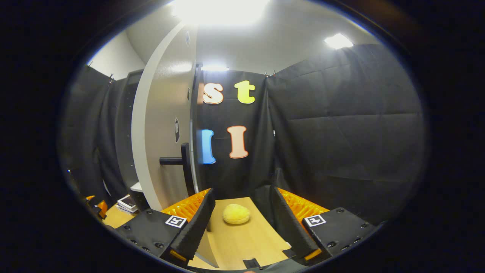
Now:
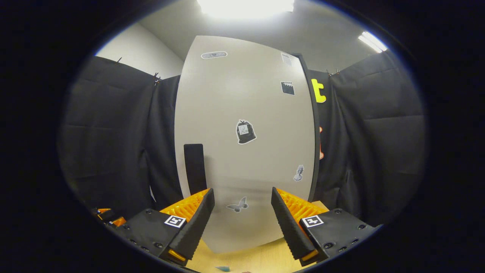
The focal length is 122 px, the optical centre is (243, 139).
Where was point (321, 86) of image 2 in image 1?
[252, 88]
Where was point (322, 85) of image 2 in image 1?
[254, 87]
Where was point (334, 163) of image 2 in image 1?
[261, 161]
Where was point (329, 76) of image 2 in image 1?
[266, 78]
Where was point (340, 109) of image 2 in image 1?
[269, 109]
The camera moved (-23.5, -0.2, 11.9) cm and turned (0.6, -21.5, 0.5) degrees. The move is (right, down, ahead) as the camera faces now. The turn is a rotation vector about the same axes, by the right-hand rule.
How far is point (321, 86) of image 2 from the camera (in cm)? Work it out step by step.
In image 1: (252, 88)
Lens distortion: too large to triangulate
Depth ≈ 83.7 cm
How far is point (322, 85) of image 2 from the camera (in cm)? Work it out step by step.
In image 1: (254, 87)
Lens distortion: too large to triangulate
Depth ≈ 83.6 cm
